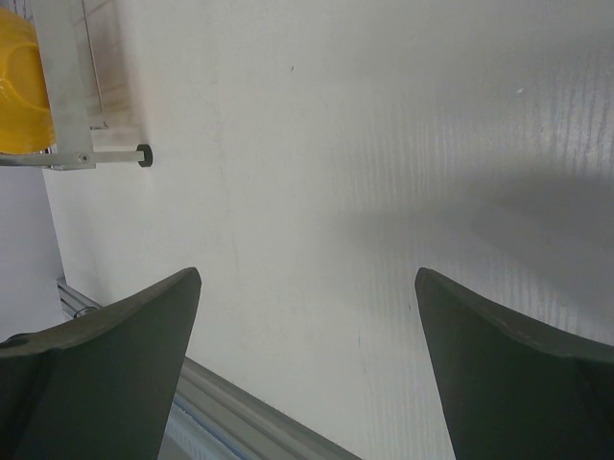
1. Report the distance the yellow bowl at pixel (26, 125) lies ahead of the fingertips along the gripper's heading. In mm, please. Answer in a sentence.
In the gripper's forward direction, the gap from the tips to the yellow bowl at pixel (26, 125) measures 200 mm.
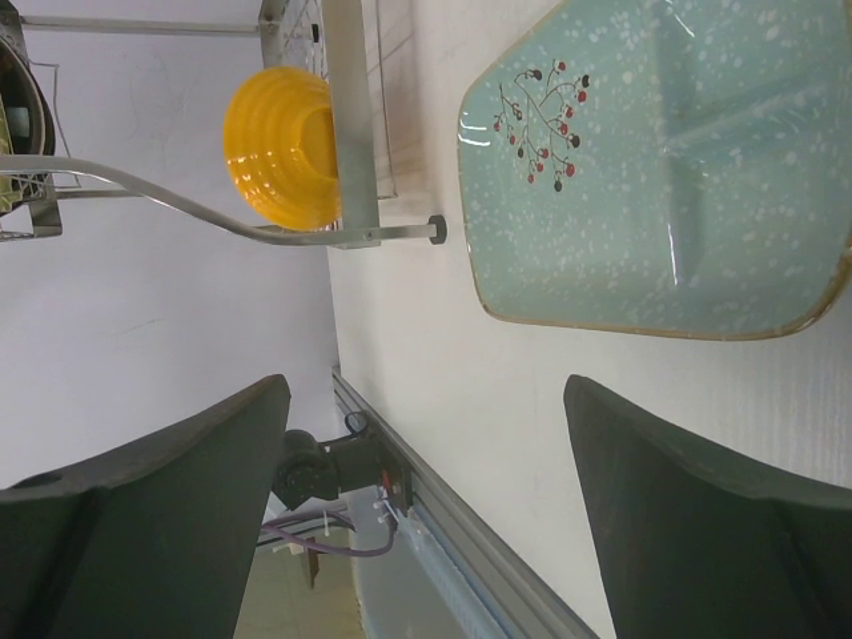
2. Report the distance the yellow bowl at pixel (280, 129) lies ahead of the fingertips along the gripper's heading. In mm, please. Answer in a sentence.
In the gripper's forward direction, the gap from the tips to the yellow bowl at pixel (280, 129) measures 267 mm.
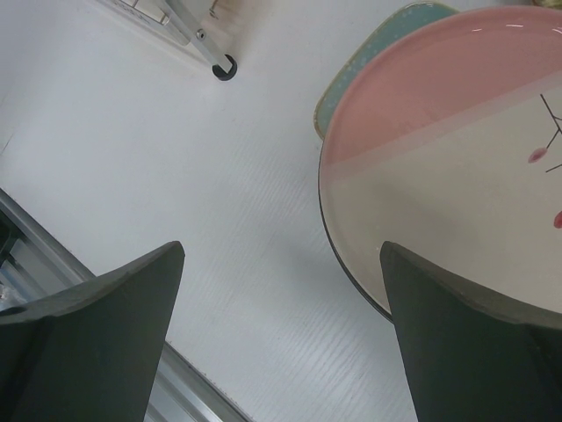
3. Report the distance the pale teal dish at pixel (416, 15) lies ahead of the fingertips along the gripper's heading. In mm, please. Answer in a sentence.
In the gripper's forward direction, the gap from the tips to the pale teal dish at pixel (416, 15) measures 193 mm.
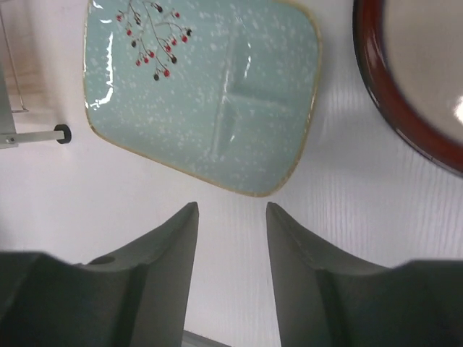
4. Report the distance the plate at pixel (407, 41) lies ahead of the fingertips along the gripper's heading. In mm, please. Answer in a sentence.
In the gripper's forward direction, the gap from the tips to the plate at pixel (407, 41) measures 83 mm.
